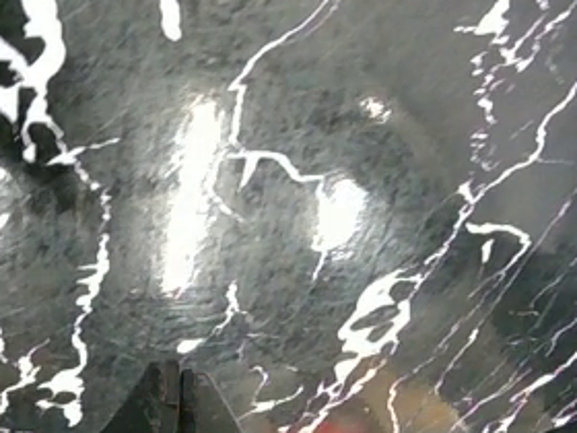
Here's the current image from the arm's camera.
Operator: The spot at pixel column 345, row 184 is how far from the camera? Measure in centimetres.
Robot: Approx. 17.3 centimetres.
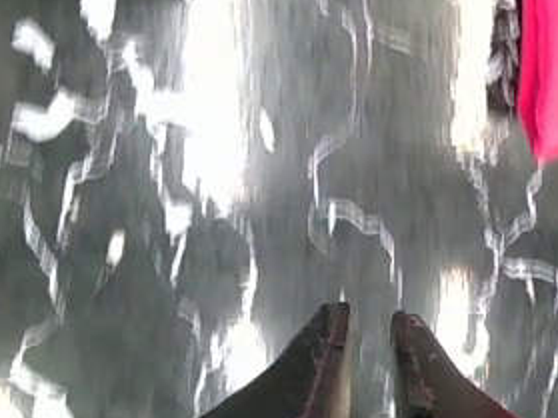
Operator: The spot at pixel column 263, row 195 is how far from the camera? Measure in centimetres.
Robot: Approx. 25.4 centimetres.
